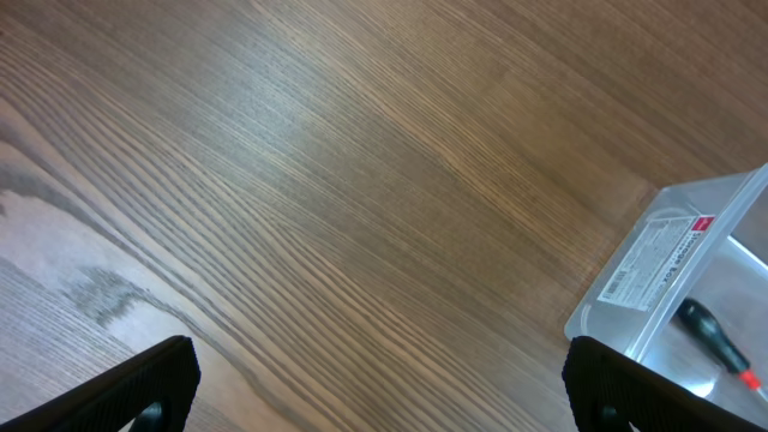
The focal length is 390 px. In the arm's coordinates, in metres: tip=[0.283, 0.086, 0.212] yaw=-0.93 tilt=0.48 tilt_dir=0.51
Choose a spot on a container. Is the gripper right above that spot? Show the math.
Container: at (691, 252)
Spot straight below the gripper: (363, 263)
Gap right in the picture ≈ 0.202 m
Gap up in the picture ≈ 0.017 m
Picture right, in the arm's axes = (cos(yaw), sin(yaw)) = (cos(-0.93), sin(-0.93)) = (0.598, -0.802)
Picture up, in the arm's axes = (-sin(yaw), cos(yaw)) = (0.802, 0.598)
Move = gap right × picture right + gap up × picture up = 0.202 × (0.598, -0.802) + 0.017 × (0.802, 0.598) = (0.134, -0.152) m
New position = tip + move = (0.283, 0.086) + (0.134, -0.152) = (0.417, -0.066) m
Distance to move = √(0.134² + (-0.152)²) = 0.203 m
Lined up (within 0.02 m)? 0.203 ≥ 0.02, so no
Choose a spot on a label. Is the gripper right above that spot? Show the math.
Label: at (663, 246)
Spot straight below the gripper: (363, 263)
Gap right in the picture ≈ 0.210 m
Gap up in the picture ≈ 0.018 m
Picture right, in the arm's axes = (cos(yaw), sin(yaw)) = (cos(-0.93), sin(-0.93)) = (0.598, -0.802)
Picture up, in the arm's axes = (-sin(yaw), cos(yaw)) = (0.802, 0.598)
Move = gap right × picture right + gap up × picture up = 0.210 × (0.598, -0.802) + 0.018 × (0.802, 0.598) = (0.140, -0.158) m
New position = tip + move = (0.283, 0.086) + (0.140, -0.158) = (0.423, -0.072) m
Distance to move = √(0.140² + (-0.158)²) = 0.211 m
Lined up (within 0.02 m)? 0.211 ≥ 0.02, so no
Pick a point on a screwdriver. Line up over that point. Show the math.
Screwdriver: at (697, 318)
Spot straight below the gripper: (363, 263)
Gap right in the picture ≈ 0.283 m
Gap up in the picture ≈ -0.045 m
Picture right, in the arm's axes = (cos(yaw), sin(yaw)) = (cos(-0.93), sin(-0.93)) = (0.598, -0.802)
Picture up, in the arm's axes = (-sin(yaw), cos(yaw)) = (0.802, 0.598)
Move = gap right × picture right + gap up × picture up = 0.283 × (0.598, -0.802) + (-0.045) × (0.802, 0.598) = (0.133, -0.254) m
New position = tip + move = (0.283, 0.086) + (0.133, -0.254) = (0.416, -0.168) m
Distance to move = √(0.133² + (-0.254)²) = 0.287 m
Lined up before moving (within 0.02 m)? 0.287 ≥ 0.02, so no
